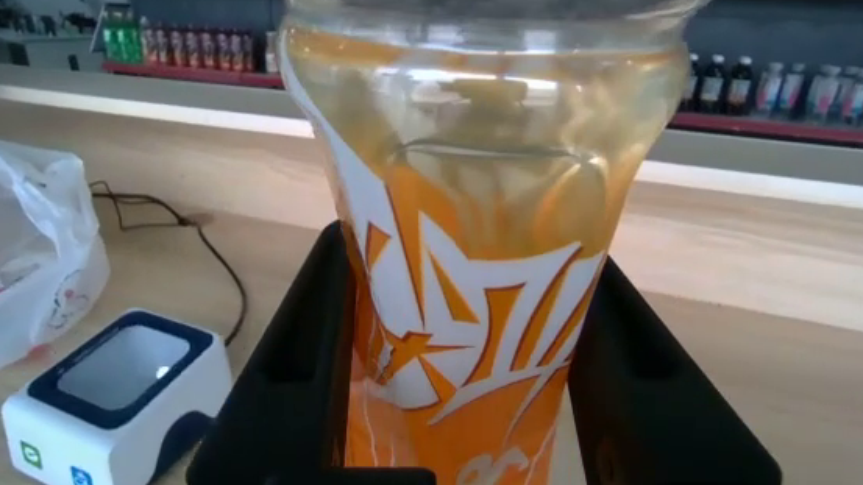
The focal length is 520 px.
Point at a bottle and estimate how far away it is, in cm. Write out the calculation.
Location: (715, 75)
Edges: (709, 113), (716, 55)
Size in the image = √((716 − 709)² + (113 − 55)²) = 58 px
Physical size ≈ 18.9 cm
Distance = focal length × physical size / size in the image = 520 × 18.9 / 58 = 169.4 cm
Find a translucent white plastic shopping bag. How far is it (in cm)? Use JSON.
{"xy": [3, 191], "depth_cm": 56.7}
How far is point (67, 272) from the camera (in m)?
0.487
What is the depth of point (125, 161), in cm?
75.2
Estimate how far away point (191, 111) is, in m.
0.589
